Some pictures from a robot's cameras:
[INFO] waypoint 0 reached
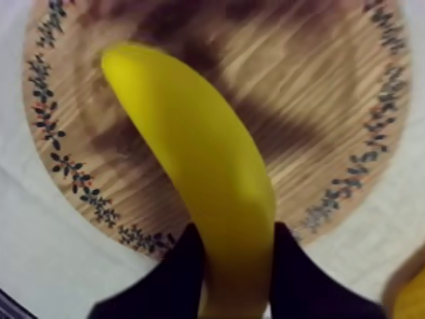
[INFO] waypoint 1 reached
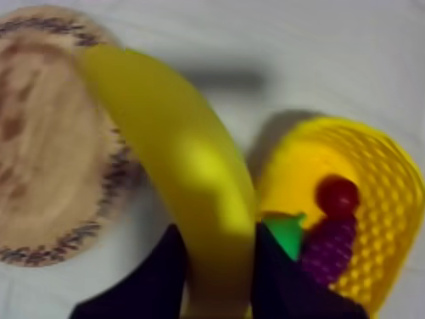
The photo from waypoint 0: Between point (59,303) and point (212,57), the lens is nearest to point (212,57).
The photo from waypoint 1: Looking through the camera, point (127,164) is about 34 cm away.
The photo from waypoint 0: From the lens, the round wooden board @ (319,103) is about 23 cm away.
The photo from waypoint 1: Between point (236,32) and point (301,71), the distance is 9 cm.
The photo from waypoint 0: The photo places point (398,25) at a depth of 21 cm.
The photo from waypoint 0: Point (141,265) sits 27 cm from the camera.
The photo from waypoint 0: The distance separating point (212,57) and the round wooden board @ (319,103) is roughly 9 cm.
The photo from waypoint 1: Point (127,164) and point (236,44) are 18 cm apart.
